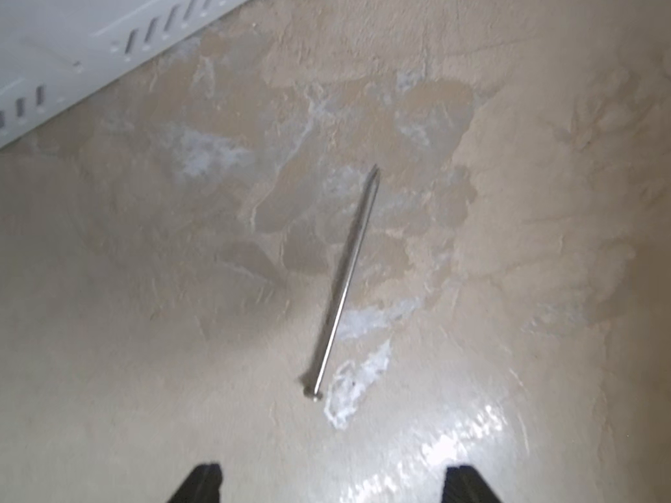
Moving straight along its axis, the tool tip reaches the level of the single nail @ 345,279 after 2.5 inches.
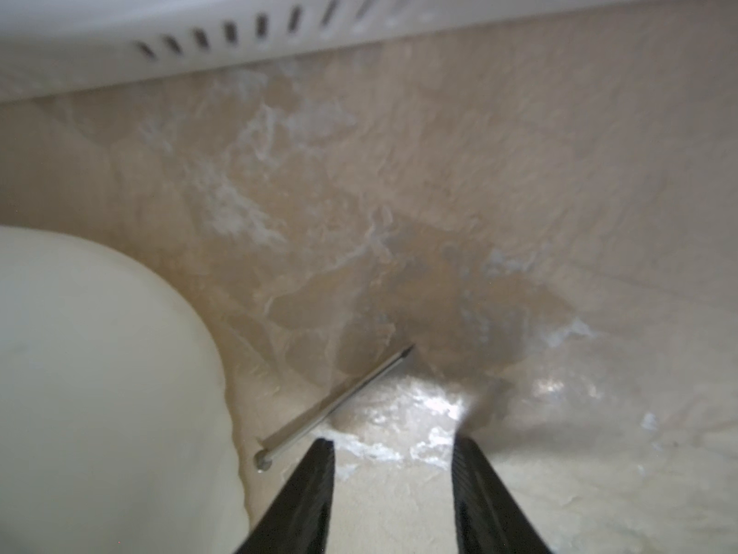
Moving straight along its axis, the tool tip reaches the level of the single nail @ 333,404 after 0.4 inches.
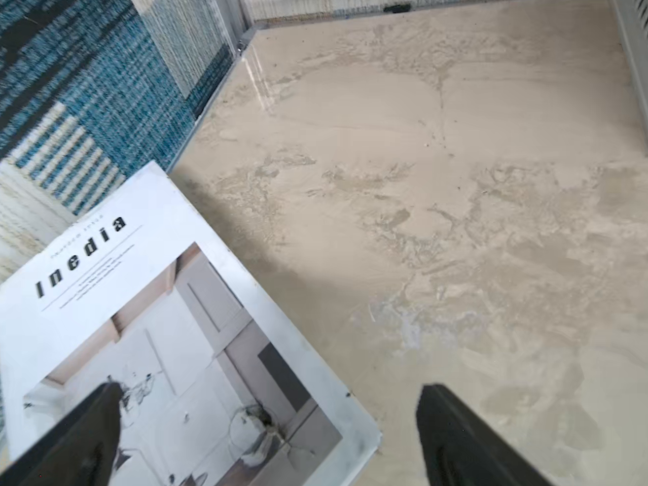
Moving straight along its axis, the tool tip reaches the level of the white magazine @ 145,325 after 4.0 inches.
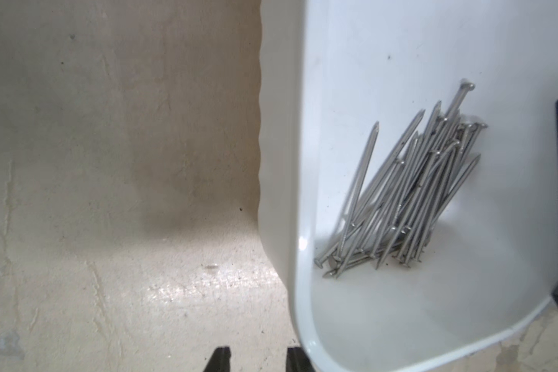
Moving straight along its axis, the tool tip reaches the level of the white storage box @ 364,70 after 4.1 inches.
